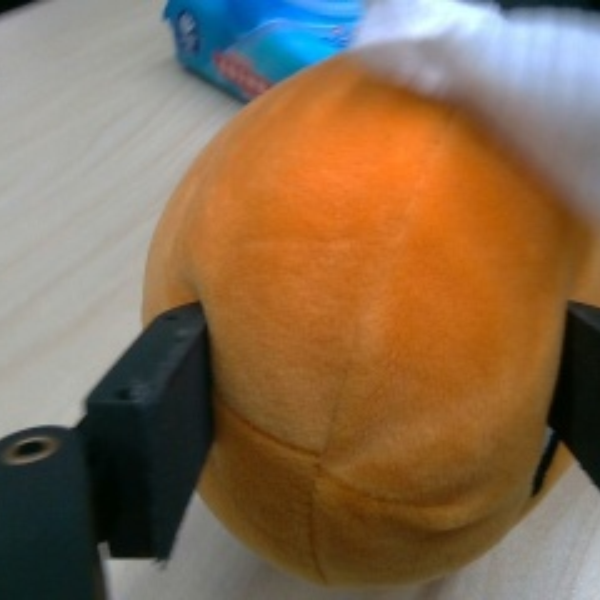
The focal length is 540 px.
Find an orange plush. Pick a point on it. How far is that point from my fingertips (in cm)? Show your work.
Where the fingertips would meet: pixel (383, 336), depth ≈ 11.4 cm
Orange plush: pixel (383, 256), depth ≈ 7.9 cm
Ahead = object depth − fingertip depth = 7.9 − 11.4 = -3.5 cm
Right of the fingertips ≈ -0.3 cm
Down from the fingertips ≈ -1.4 cm
Distance = √(ahead² + right² + down²) = √((-3.5)² + (-0.3)² + (-1.4)²) = 3.8 cm
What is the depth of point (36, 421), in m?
0.194
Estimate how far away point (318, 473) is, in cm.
7.9
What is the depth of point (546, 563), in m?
0.156
